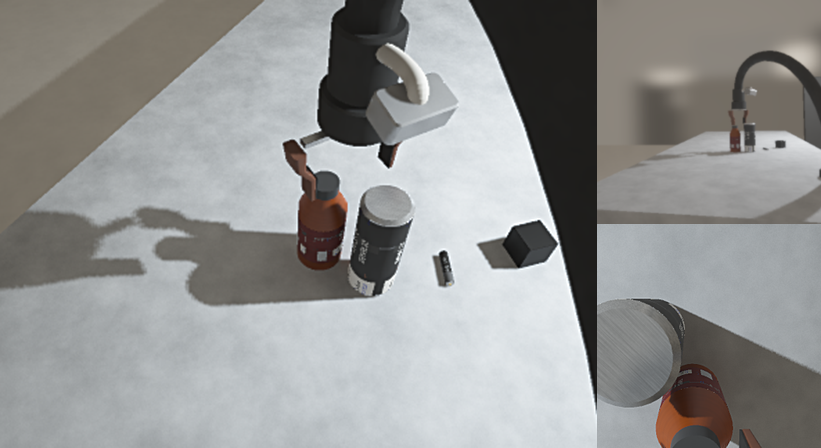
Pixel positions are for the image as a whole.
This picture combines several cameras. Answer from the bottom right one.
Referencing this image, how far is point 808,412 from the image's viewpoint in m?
0.28

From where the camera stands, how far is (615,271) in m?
0.25

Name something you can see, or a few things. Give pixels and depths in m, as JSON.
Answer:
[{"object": "can", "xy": [629, 350], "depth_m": 0.128}, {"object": "bottle", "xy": [694, 424], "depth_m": 0.162}]

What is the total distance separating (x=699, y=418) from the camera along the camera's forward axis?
0.17m

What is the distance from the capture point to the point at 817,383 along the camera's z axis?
0.916 feet

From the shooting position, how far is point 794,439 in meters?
0.28

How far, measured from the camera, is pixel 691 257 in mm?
256

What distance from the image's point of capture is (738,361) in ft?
0.89
